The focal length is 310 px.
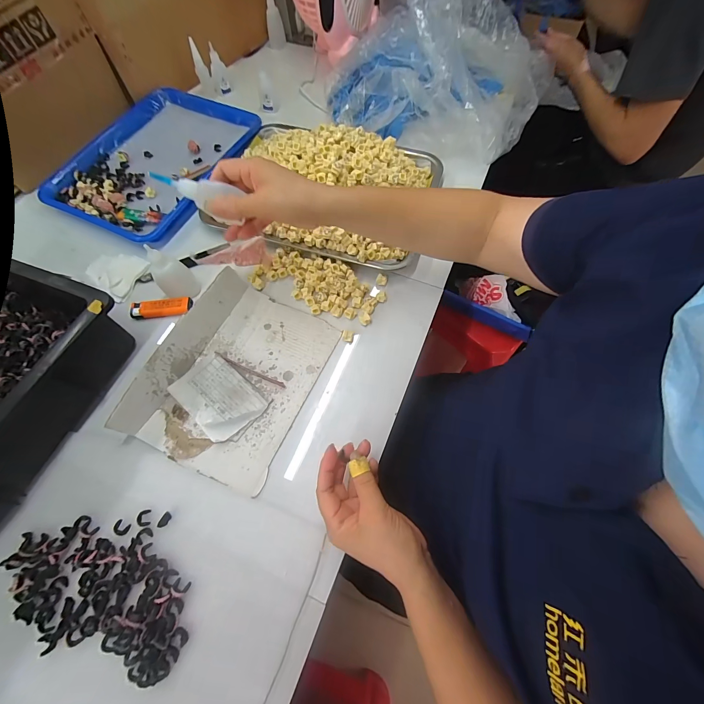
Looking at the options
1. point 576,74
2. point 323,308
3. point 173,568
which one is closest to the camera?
point 173,568

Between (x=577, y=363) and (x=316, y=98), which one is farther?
(x=316, y=98)

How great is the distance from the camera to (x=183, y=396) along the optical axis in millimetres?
384

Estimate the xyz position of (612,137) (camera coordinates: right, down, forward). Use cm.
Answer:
(55.3, -45.5, 65.9)

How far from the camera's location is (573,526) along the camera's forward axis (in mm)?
189

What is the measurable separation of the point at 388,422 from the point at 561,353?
194 millimetres

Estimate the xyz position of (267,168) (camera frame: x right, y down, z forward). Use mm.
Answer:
(-84, -184, 311)

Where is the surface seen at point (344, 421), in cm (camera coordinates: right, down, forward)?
(-0.9, 8.3, 37.2)

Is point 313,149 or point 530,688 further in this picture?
point 313,149

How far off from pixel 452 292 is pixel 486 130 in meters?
0.310

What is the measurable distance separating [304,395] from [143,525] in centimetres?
21.6

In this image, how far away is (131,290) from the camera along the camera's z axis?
45.7 cm

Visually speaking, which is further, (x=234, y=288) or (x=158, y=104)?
(x=158, y=104)

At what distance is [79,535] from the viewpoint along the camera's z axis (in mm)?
326

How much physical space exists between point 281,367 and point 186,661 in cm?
29.5

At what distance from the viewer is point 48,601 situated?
303 millimetres

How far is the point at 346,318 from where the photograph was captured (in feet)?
1.410

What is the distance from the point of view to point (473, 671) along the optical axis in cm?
23.6

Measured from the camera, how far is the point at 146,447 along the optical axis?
14.44 inches

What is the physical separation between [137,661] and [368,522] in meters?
0.248

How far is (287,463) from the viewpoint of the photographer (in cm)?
35.6

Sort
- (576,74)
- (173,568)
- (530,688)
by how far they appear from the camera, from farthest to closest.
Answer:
(576,74) → (173,568) → (530,688)

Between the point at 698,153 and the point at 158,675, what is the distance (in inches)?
47.95
